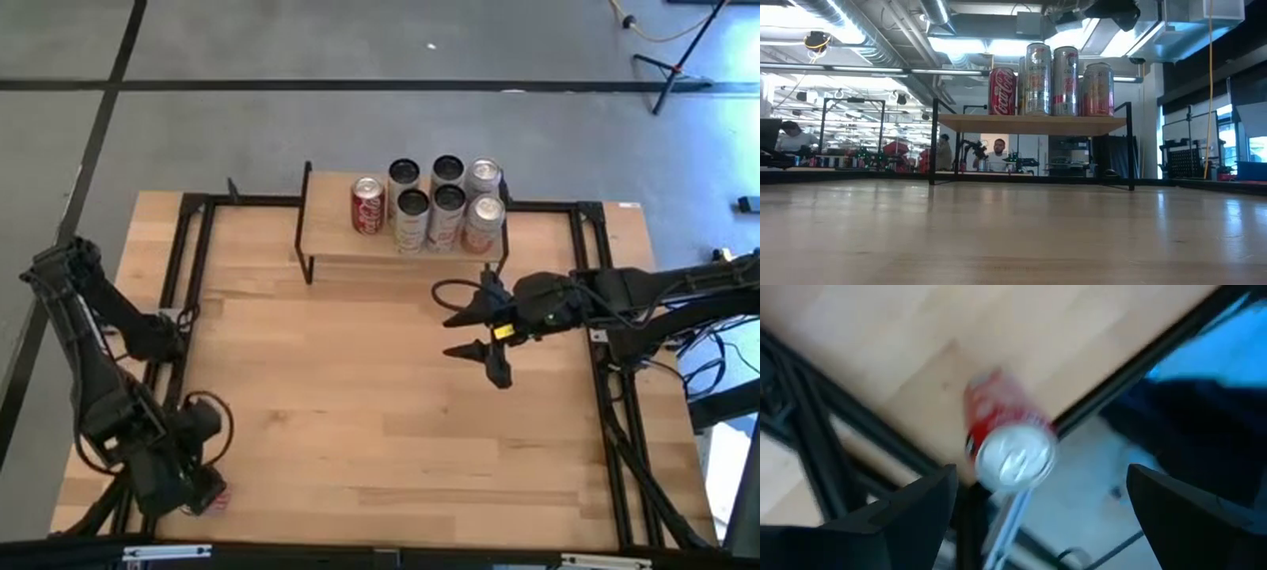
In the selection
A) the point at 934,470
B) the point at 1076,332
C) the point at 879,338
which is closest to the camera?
the point at 879,338

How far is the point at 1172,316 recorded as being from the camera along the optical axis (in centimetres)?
28.6

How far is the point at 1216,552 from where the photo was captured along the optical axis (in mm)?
62

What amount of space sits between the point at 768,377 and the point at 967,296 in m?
0.180

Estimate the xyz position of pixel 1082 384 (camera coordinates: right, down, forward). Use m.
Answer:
(0.080, -0.054, 0.305)

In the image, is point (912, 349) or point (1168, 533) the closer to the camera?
point (1168, 533)

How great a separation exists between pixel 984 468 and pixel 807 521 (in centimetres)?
28.3

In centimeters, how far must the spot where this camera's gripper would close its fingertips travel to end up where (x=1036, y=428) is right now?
7.1

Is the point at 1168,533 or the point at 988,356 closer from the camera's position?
the point at 1168,533

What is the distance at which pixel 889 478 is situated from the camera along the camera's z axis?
30.8 cm

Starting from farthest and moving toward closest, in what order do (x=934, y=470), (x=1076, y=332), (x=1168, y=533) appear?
1. (x=934, y=470)
2. (x=1076, y=332)
3. (x=1168, y=533)

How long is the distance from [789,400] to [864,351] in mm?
73

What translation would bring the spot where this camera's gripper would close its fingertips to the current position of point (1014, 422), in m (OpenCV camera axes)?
(-0.011, -0.024, 0.064)

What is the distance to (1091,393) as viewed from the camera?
313 millimetres

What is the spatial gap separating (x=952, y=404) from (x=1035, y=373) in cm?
9.8

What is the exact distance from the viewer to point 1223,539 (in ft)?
0.198

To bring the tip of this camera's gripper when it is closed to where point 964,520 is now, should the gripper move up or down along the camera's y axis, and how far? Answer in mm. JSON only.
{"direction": "down", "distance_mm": 83}

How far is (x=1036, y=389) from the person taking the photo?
295mm

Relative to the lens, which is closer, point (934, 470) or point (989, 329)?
point (989, 329)

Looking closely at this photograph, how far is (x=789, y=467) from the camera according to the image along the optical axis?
27.5cm

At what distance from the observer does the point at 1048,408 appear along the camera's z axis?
310 millimetres

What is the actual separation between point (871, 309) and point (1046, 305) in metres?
0.161

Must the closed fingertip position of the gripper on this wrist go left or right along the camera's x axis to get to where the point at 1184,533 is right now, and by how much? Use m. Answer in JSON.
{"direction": "right", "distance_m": 0.038}

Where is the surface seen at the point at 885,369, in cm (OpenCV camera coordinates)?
(-12.8, -5.9, 25.1)

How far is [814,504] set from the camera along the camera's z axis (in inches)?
11.97

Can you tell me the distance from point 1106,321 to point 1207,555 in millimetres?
261

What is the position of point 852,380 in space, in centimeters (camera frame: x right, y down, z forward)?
(-16.0, -4.9, 24.9)
